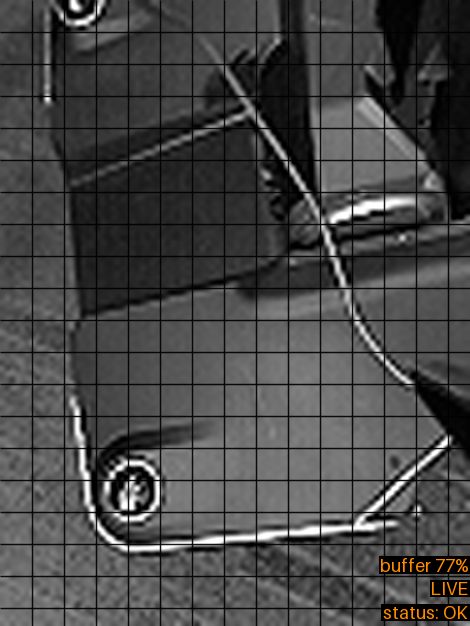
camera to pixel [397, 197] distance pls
about 32.3cm
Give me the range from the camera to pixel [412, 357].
about 37.9cm
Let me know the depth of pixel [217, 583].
about 66.9cm
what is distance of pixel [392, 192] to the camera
about 31.9cm
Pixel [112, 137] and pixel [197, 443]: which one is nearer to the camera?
pixel [197, 443]
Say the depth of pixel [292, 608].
about 65.5cm
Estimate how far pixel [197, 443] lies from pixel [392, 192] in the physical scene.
about 27.0cm
